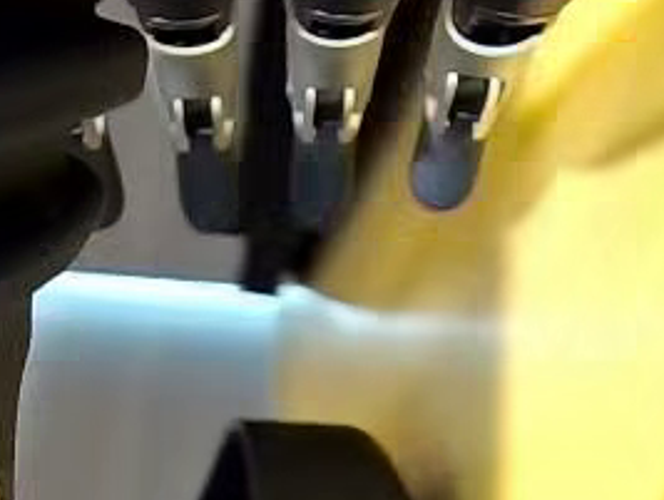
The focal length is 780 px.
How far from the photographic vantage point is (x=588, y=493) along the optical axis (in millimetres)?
149

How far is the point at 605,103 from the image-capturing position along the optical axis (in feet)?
0.583

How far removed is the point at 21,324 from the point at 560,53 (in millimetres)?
156

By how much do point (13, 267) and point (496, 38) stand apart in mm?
93

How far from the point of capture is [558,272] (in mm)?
176

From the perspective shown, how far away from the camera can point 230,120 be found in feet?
0.537

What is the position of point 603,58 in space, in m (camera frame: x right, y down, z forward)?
(0.058, -0.041, 0.183)

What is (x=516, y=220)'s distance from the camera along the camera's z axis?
19.7 centimetres

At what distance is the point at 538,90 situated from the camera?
0.655 feet

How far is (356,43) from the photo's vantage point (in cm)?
14.3

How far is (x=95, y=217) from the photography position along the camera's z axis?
0.067 m

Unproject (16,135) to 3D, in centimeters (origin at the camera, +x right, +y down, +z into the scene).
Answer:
(-2.1, -0.8, 5.3)

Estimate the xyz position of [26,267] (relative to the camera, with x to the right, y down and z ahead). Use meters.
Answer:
(-0.023, 0.001, 0.059)

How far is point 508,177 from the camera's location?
205mm
